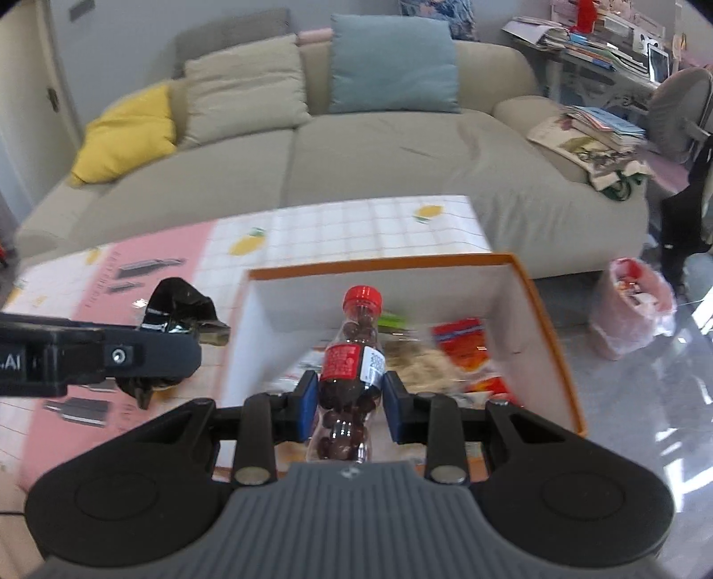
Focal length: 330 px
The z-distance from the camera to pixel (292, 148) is 87.7 cm.
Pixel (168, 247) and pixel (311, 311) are 40.1 cm apart.
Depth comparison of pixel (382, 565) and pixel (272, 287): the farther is pixel (272, 287).
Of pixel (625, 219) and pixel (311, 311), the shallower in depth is pixel (311, 311).
